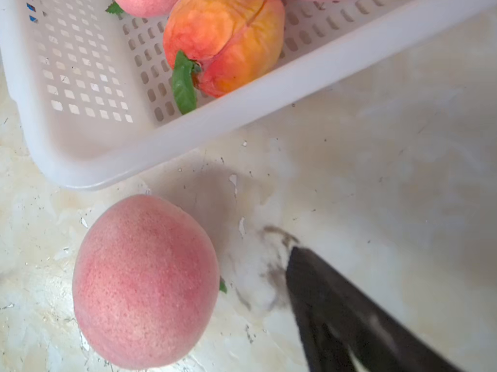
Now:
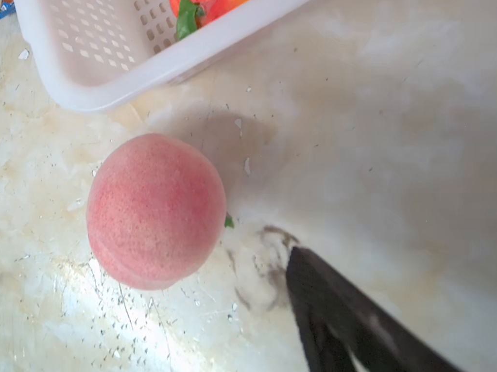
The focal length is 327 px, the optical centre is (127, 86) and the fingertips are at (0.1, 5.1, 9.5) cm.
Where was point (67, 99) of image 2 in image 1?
[53, 171]
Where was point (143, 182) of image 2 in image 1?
[132, 263]
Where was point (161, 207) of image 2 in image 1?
[151, 293]
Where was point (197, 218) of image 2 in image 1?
[188, 303]
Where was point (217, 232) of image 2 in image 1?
[211, 311]
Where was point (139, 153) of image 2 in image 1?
[129, 225]
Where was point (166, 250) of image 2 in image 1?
[156, 340]
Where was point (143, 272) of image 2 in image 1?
[130, 359]
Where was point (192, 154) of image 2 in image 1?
[185, 225]
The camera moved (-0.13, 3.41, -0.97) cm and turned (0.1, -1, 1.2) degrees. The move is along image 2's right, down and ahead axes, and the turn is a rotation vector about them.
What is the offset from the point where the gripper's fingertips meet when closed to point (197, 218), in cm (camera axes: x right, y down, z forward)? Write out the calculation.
Match in image 1: (188, 303)
Lens distortion: small
With the camera's turn undone = (188, 303) rotated by (-0.1, 1, -1.2) degrees = (199, 303)
Disparity in y = 303 - 218 = 85 px
Pixels from centre = 303 - 86 = 217 px
Depth = (focal length · move down - pixels from centre · move ahead) / disparity = (327 · 3.41 - 217 · (-0.97)) / 85 = (1115.07 - (-210.49)) / 85 = 1325.56 / 85 = 15.6 cm
Right of the camera ≈ 3.3 cm
Down from the camera ≈ 5.9 cm
Offset = (right, down, depth) - fingertips = (3.3, 5.9, 15.6) - (0.1, 5.1, 9.5) = (3.2, 0.8, 6.1) cm
Between the fingers? no
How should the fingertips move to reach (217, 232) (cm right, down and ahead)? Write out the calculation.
Match in image 1: (211, 311)
Lens distortion: small
With the camera's turn undone = (211, 311) rotated by (-0.1, 1, -1.2) degrees = (222, 311)
Disparity in y = 311 - 232 = 79 px
Pixels from centre = 311 - 86 = 225 px
Depth = (focal length · move down - pixels from centre · move ahead) / disparity = (327 · 3.41 - 225 · (-0.97)) / 79 = (1115.07 - (-218.25)) / 79 = 1333.32 / 79 = 16.9 cm
Right of the camera ≈ 4.7 cm
Down from the camera ≈ 7.1 cm
Offset = (right, down, depth) - fingertips = (4.7, 7.1, 16.9) - (0.1, 5.1, 9.5) = (4.6, 2.0, 7.4) cm
Between the fingers? no
